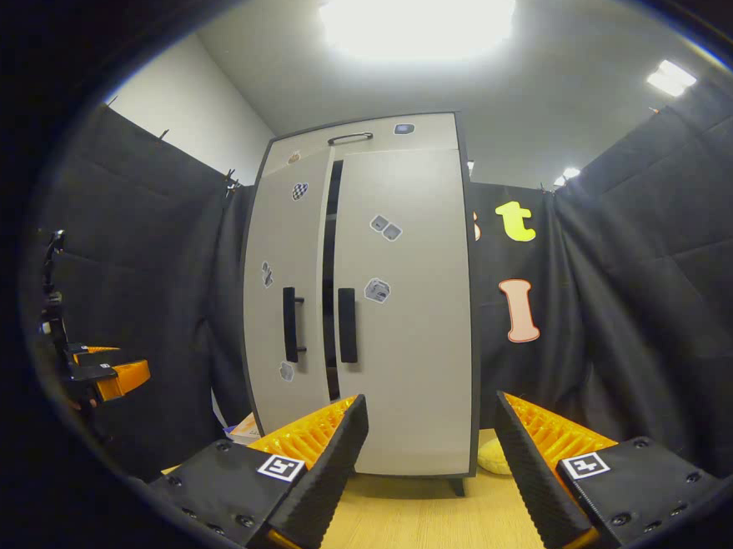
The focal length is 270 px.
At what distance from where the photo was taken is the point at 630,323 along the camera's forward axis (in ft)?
1.884

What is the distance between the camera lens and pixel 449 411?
410 mm

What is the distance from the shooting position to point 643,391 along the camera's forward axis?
421 millimetres

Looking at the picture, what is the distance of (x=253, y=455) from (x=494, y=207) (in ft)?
4.986

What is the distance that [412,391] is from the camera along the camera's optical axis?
422mm

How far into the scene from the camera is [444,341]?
0.433 meters

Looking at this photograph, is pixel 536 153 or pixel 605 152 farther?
pixel 536 153

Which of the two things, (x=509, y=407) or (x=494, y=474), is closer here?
(x=509, y=407)

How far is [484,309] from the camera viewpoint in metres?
1.039

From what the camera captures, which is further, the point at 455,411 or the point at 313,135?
the point at 313,135

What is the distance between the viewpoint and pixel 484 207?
1.302 m

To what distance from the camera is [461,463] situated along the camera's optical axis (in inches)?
14.95

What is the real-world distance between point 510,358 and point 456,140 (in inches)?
38.40

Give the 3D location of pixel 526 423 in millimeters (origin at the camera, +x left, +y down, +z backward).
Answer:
(-69, 79, -88)

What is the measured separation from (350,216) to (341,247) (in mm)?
67

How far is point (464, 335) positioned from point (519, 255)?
926 mm

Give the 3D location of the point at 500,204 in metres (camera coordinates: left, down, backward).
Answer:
(-0.726, -0.460, -1.309)

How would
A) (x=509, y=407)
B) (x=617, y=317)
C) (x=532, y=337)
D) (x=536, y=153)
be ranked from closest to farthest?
(x=509, y=407), (x=617, y=317), (x=532, y=337), (x=536, y=153)

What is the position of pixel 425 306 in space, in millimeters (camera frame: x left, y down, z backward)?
(-99, 61, -442)

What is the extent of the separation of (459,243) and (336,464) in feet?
1.450

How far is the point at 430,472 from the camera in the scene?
386mm

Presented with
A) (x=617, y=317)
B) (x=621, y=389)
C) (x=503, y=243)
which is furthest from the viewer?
(x=503, y=243)

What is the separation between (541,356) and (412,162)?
1060 millimetres
